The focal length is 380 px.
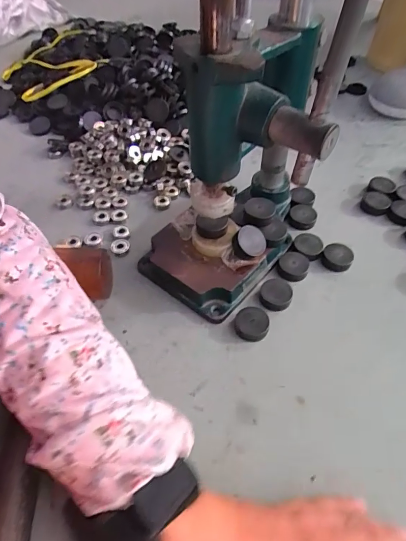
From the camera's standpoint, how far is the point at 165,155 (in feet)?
1.731

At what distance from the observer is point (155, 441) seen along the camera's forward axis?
226 millimetres

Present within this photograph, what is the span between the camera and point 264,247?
1.271 ft

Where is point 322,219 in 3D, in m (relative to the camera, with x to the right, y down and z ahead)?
(0.149, -0.063, 0.474)

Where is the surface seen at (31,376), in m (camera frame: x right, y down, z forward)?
(-0.104, 0.064, 0.231)

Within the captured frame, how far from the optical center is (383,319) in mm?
383

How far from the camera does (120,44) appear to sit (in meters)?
0.662

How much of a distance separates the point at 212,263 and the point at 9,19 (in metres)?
0.706

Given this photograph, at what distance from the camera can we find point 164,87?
1.919ft

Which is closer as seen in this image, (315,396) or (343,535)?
(343,535)

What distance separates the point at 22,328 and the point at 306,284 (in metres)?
0.282

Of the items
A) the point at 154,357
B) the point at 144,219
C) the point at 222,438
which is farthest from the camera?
the point at 144,219

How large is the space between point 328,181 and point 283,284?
0.191 metres

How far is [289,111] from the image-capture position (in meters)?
0.278

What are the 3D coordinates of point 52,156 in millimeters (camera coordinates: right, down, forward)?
(-217, -165, 549)

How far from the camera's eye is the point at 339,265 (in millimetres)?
413

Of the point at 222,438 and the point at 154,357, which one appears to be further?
the point at 154,357

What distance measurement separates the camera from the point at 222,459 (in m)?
0.305

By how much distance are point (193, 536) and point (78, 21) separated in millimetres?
913

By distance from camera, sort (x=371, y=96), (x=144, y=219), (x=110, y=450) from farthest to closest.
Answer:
(x=371, y=96), (x=144, y=219), (x=110, y=450)

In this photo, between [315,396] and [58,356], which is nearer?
[58,356]

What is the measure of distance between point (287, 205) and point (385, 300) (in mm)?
153

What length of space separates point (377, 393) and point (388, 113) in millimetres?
481
